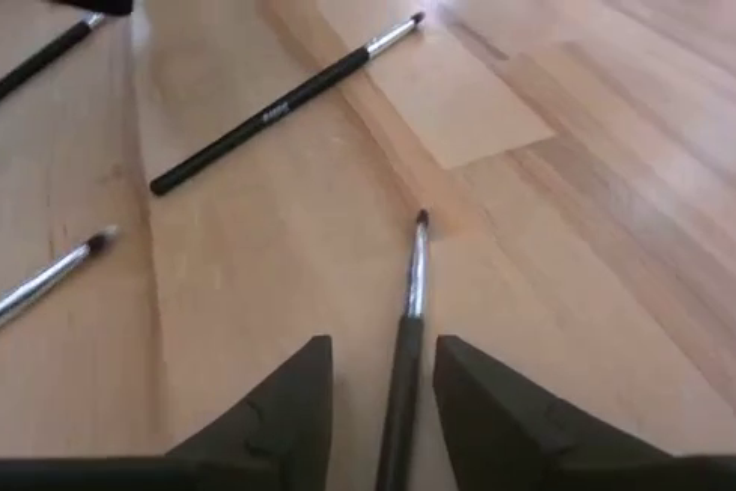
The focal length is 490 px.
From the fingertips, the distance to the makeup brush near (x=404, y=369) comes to 0.4 inches.
